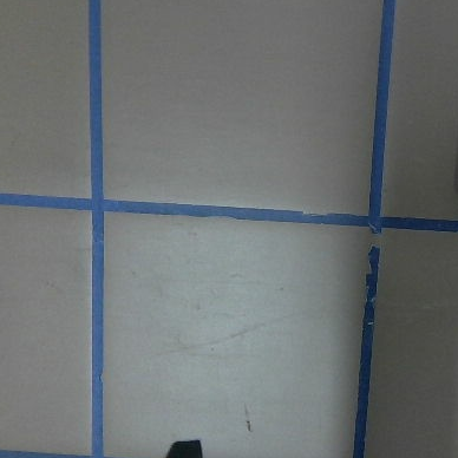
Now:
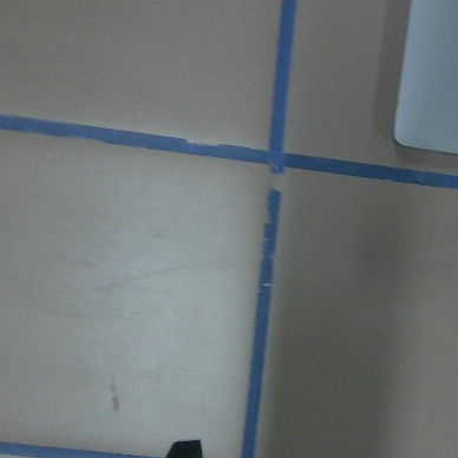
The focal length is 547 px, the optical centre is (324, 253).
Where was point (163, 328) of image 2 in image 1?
[286, 363]
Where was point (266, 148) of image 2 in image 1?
[366, 213]
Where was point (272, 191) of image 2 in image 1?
[372, 248]
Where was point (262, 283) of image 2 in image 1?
[366, 322]
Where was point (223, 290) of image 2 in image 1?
[334, 330]
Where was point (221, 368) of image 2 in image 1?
[335, 393]
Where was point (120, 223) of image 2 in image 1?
[249, 281]
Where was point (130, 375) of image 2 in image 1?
[261, 403]
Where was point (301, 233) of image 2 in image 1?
[397, 280]
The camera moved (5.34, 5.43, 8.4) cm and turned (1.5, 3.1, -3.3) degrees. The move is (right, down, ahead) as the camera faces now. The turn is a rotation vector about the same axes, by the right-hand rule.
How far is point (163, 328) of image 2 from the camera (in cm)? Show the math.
Match in image 1: (286, 363)
Lens distortion: small
With the camera's turn undone = (286, 363) rotated by (-1.5, -3.1, 3.3) degrees = (249, 375)
Parallax in x = 249 - 163 = 86 px
Pixels from centre = 249 - 324 = -75 px
Depth = (focal length · move right - pixels from centre · move ahead) / parallax = (547 · 5.34 - (-75) · 8.4) / 86 = (2920.98 - (-630)) / 86 = 3550.98 / 86 = 41.3 cm
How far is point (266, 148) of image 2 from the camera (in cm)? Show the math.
Match in image 1: (366, 213)
Lens distortion: small
With the camera's turn undone = (366, 213) rotated by (-1.5, -3.1, 3.3) degrees = (338, 229)
Parallax in y = 229 - 148 = 81 px
Pixels from centre = 229 - 253 = -24 px
Depth = (focal length · move down - pixels from centre · move ahead) / parallax = (547 · 5.43 - (-24) · 8.4) / 81 = (2970.21 - (-201.6)) / 81 = 3171.81 / 81 = 39.2 cm
